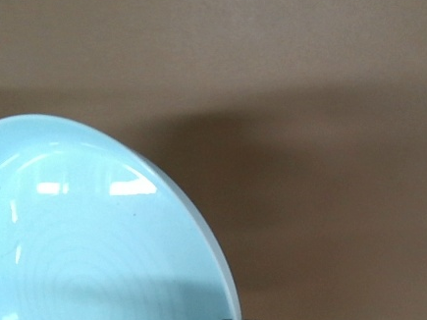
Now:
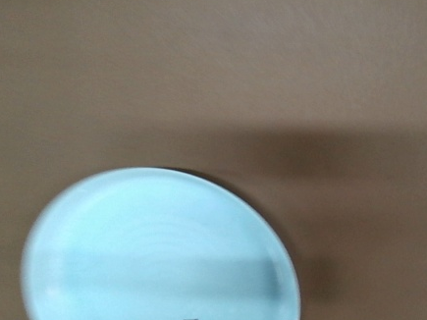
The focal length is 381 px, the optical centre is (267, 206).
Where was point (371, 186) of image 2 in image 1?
[384, 185]
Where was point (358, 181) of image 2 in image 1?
[376, 182]
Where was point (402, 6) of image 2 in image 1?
[395, 79]
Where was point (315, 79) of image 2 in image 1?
[346, 126]
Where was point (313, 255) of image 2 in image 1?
[352, 230]
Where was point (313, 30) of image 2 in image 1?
[342, 98]
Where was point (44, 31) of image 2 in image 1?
[176, 115]
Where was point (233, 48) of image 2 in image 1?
[294, 113]
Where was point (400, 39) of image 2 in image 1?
[395, 98]
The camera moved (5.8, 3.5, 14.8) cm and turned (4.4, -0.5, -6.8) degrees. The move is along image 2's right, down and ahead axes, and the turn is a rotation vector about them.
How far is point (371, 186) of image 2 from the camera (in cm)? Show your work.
Match in image 1: (384, 185)
Lens distortion: small
With the camera's turn undone = (384, 185) rotated by (-4.4, 0.5, 6.8) degrees = (388, 228)
Parallax in y = 228 - 186 = 42 px
Pixels from centre = 228 - 206 = 22 px
Depth = (focal length * move down - pixels from centre * move ahead) / parallax = (381 * 3.5 - 22 * 14.8) / 42 = (1333.5 - 325.6) / 42 = 1007.9 / 42 = 24.0 cm
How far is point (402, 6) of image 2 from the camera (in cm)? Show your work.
Match in image 1: (395, 79)
Lens distortion: small
With the camera's turn undone = (395, 79) rotated by (-4.4, 0.5, 6.8) degrees = (408, 126)
Parallax in y = 126 - 6 = 120 px
Pixels from centre = 126 - 206 = -80 px
Depth = (focal length * move down - pixels from centre * move ahead) / parallax = (381 * 3.5 - (-80) * 14.8) / 120 = (1333.5 - (-1184)) / 120 = 2517.5 / 120 = 21.0 cm
